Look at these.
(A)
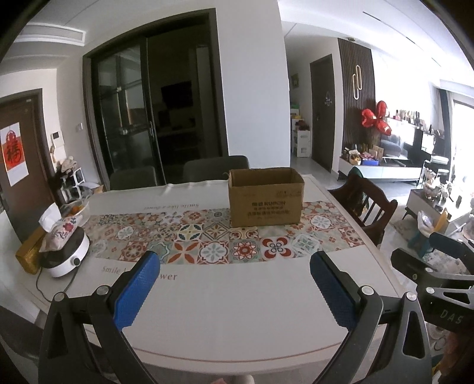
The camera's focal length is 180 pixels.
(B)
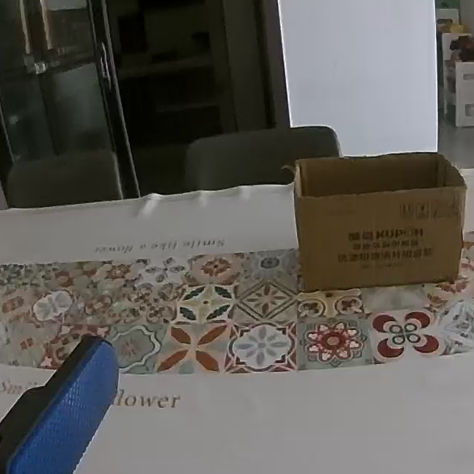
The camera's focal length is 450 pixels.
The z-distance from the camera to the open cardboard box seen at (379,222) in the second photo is 0.590m.
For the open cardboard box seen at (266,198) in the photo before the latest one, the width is 0.227m.
